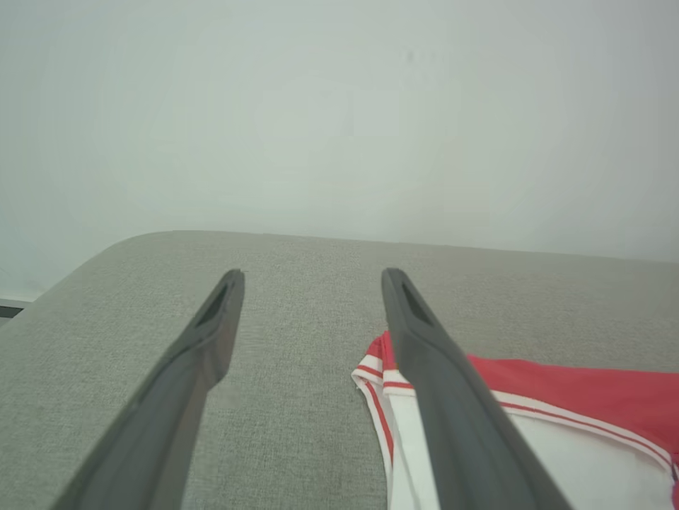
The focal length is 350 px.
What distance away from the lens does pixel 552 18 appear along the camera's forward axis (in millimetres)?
539

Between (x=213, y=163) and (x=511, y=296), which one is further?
(x=213, y=163)

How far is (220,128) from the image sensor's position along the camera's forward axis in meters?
0.604

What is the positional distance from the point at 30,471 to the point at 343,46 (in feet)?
2.043

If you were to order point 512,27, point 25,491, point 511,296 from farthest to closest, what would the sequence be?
point 512,27
point 511,296
point 25,491

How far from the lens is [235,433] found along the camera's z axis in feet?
0.704

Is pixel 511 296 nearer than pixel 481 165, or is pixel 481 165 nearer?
pixel 511 296

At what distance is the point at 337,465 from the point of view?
204 mm

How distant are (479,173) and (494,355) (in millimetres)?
427

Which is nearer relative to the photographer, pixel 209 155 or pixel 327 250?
pixel 327 250

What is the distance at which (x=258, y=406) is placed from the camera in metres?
0.233

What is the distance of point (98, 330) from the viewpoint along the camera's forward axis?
289 mm

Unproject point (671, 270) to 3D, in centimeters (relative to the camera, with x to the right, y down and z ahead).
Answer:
(44.9, 2.2, 48.5)

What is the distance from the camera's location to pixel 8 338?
0.903 feet

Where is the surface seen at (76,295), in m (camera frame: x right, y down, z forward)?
(-0.284, 0.043, 0.342)

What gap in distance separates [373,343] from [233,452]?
0.130 metres

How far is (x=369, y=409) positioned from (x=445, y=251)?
0.300 metres

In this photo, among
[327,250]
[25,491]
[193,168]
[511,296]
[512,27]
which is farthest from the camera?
[193,168]

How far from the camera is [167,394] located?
0.064m

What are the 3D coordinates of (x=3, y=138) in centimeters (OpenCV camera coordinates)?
(-66.1, -23.3, 60.8)

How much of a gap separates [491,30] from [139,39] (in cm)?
56.1

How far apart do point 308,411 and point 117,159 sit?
635mm

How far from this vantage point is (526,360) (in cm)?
27.2
